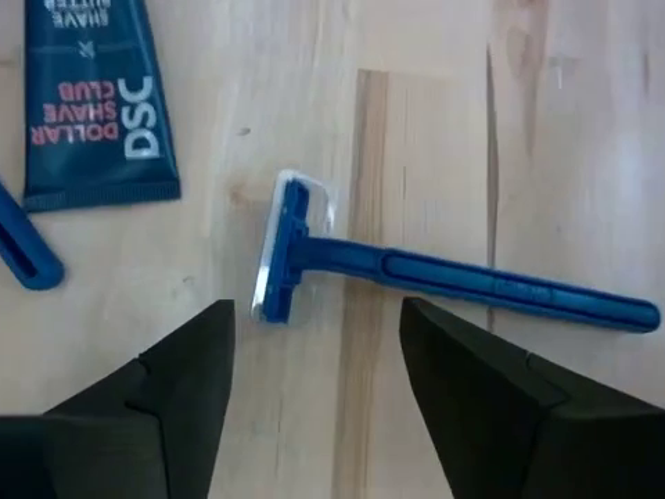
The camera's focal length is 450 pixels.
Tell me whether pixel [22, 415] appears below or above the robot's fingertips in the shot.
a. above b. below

b. below

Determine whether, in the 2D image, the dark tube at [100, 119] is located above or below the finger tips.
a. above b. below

a. above

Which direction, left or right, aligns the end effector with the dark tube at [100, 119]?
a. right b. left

b. left

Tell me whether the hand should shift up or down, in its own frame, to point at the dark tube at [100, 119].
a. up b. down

a. up

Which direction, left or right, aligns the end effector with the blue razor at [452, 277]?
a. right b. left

a. right

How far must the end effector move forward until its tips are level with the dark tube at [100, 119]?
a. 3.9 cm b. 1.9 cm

a. 3.9 cm

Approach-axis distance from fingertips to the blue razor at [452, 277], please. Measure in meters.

0.021 m

